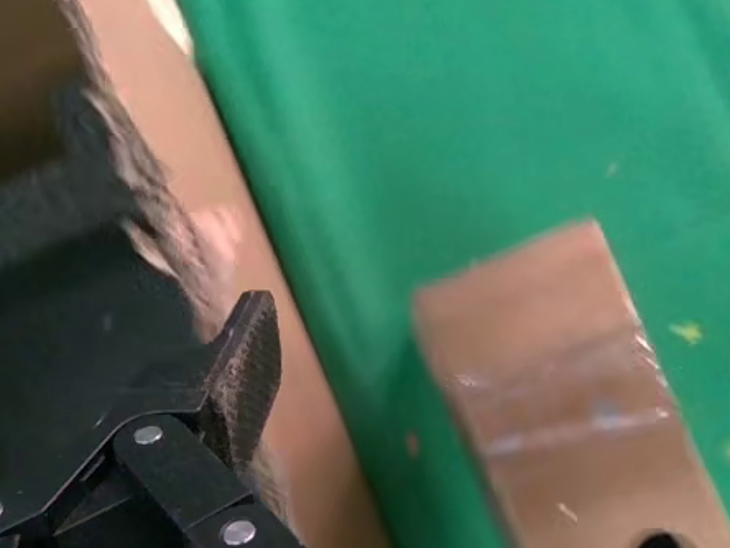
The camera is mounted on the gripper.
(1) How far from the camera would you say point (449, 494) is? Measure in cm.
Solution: 40.9 cm, roughly.
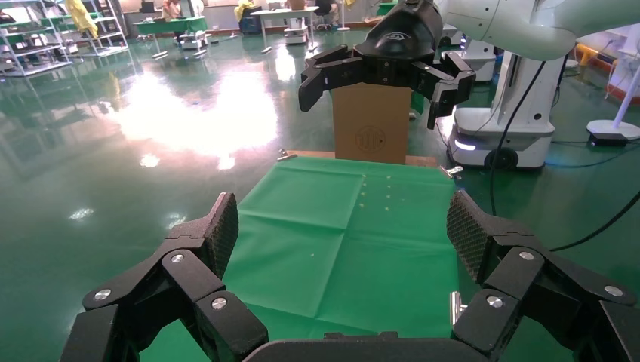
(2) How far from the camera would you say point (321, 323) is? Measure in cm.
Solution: 61.8 cm, roughly.
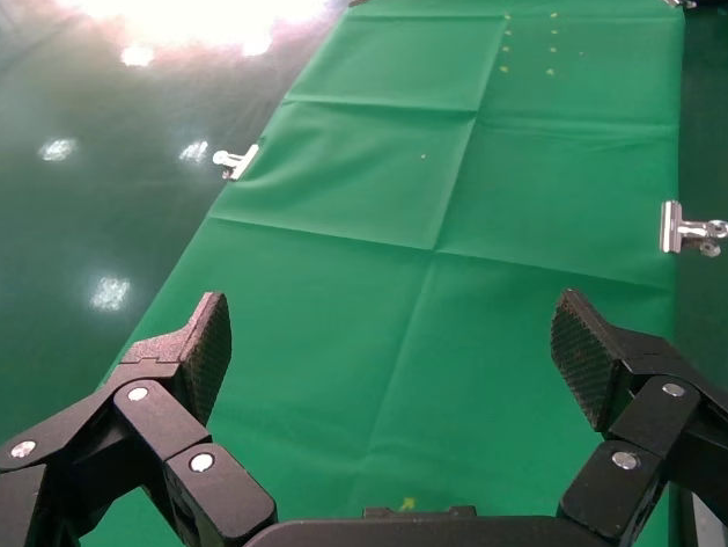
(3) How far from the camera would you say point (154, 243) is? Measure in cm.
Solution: 66.7 cm, roughly.
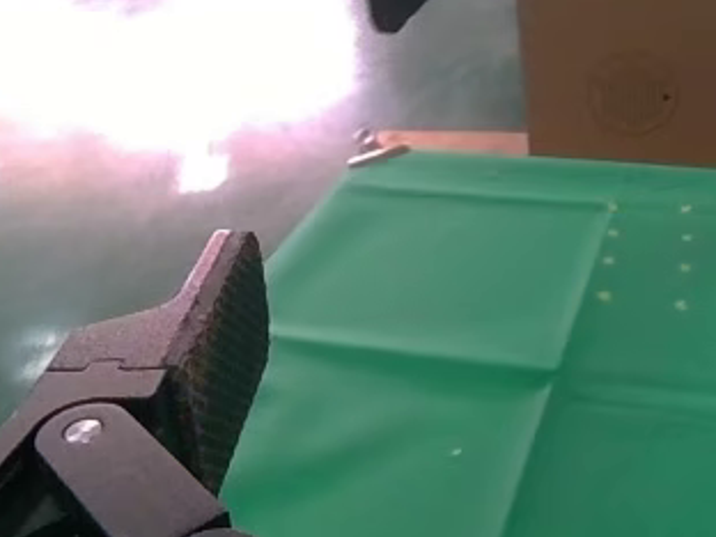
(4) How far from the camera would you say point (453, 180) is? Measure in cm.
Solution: 111.1 cm, roughly.
